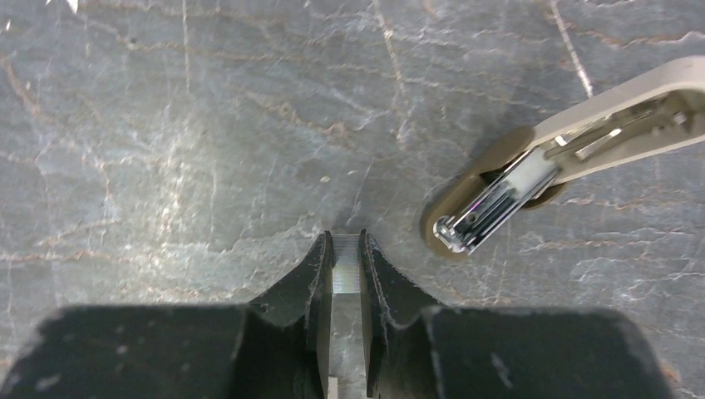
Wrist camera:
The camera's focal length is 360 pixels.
1. What distance is the surface at 189,246 from the camera at?
159 millimetres
2. what is distance of the stapler at 532,170 to the camera
145 millimetres
3. distance from camera to the desk at 166,125?
151 millimetres
4. Let me know the depth of the surface at 561,140.
134 millimetres
5. For this image, determine the depth of the surface at 150,60.
146 millimetres
6. Compute the depth of the surface at 284,107 in camera coordinates.
154 millimetres
7. dist the stapler at 532,170 to the desk at 166,125?
153 millimetres
